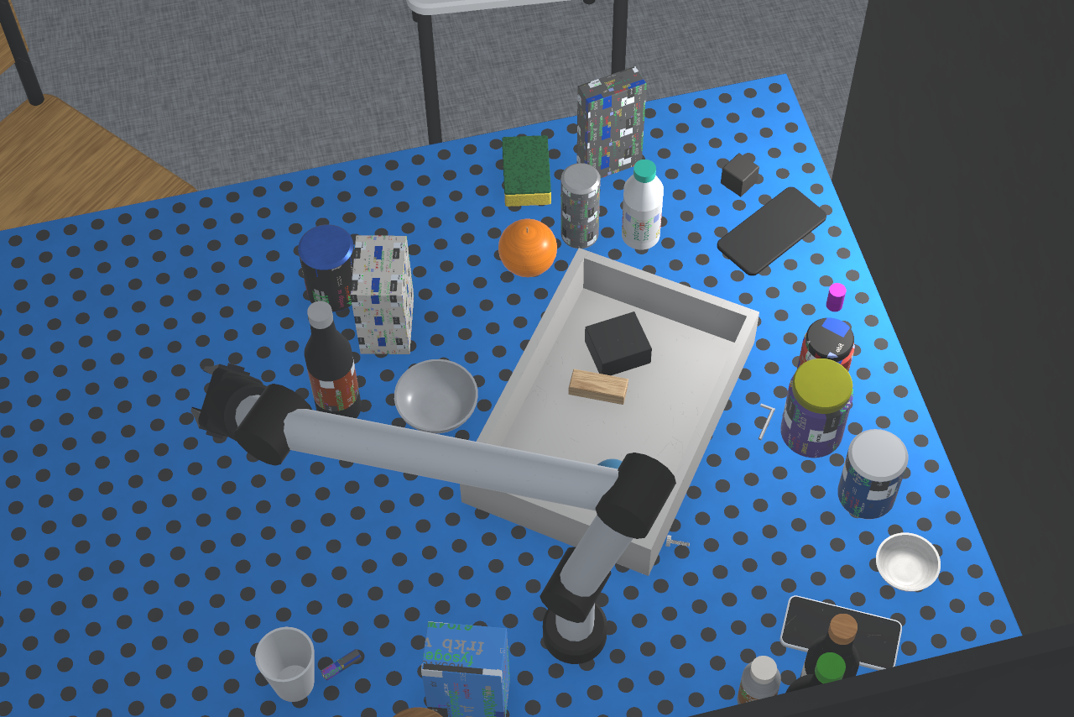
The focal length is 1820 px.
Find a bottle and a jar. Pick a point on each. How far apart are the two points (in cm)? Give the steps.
Bottle: at (331, 365), depth: about 228.3 cm
Jar: at (816, 408), depth: about 226.8 cm
Offset across the image: about 61.0 cm
Depth offset = 228.3 - 226.8 = 1.5 cm
Total distance = sqrt(offset across the image^2 + depth offset^2) = sqrt(61.0^2 + 1.5^2) = 61.0 cm
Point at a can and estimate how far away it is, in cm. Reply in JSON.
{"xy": [580, 205], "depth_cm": 246.3}
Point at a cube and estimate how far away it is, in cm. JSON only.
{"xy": [739, 175], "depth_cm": 257.3}
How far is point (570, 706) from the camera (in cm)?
219.5
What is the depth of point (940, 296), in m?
2.612
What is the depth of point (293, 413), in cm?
194.0
